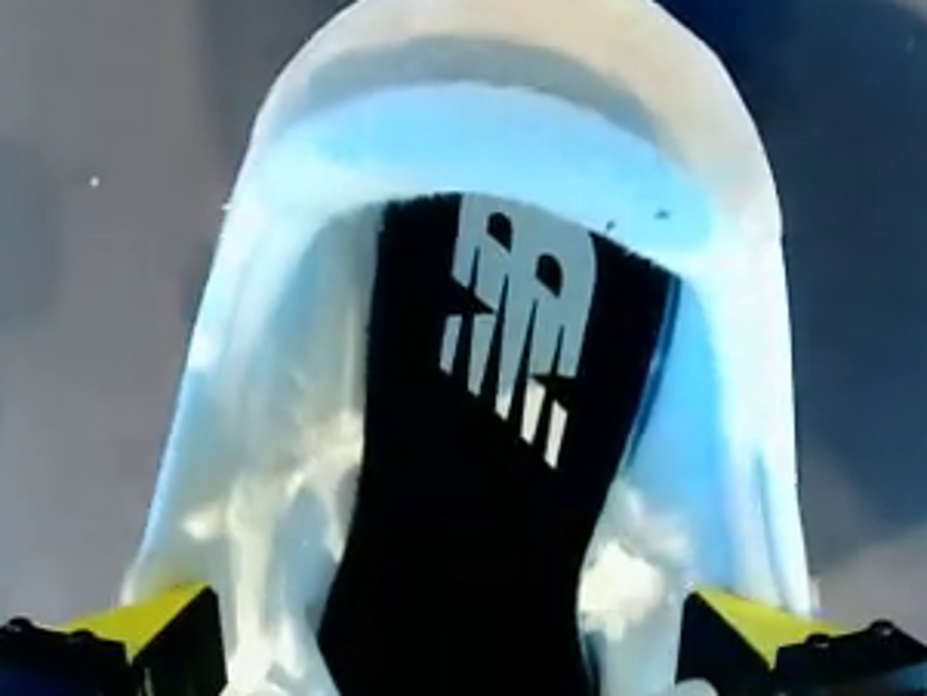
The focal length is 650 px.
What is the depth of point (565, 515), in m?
0.133
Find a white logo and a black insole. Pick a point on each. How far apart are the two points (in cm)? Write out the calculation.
White logo: pixel (525, 260), depth ≈ 12.3 cm
Black insole: pixel (454, 272), depth ≈ 12.6 cm
Difference across the image ≈ 1.4 cm
Depth difference = 12.6 - 12.3 = 0.3 cm
Total distance = √(difference across the image² + depth difference²) = √(1.4² + 0.3²) = 1.4 cm
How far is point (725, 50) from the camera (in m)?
0.147
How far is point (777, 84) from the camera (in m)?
0.148
